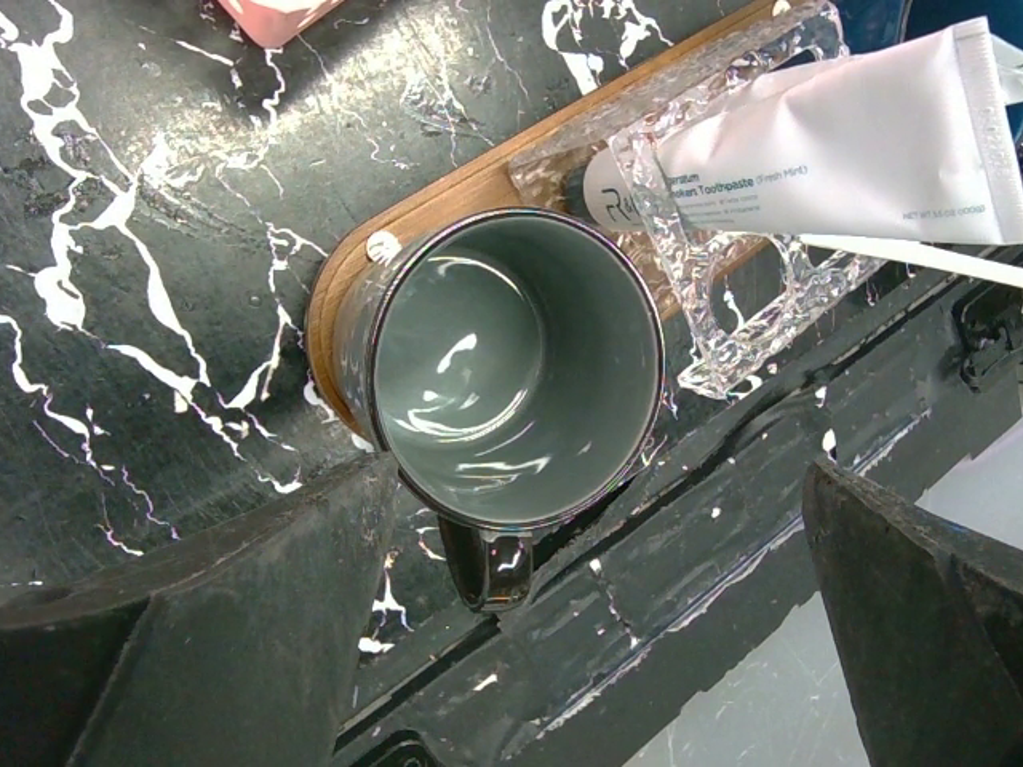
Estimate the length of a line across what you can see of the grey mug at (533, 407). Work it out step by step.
True size ≈ 9.0 cm
Edges: (428, 235), (592, 504)
Size in pixels = √((592 - 428)² + (504 - 235)²) = 315 px
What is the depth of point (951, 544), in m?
0.093
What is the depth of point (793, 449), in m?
0.413
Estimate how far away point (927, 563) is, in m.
0.092
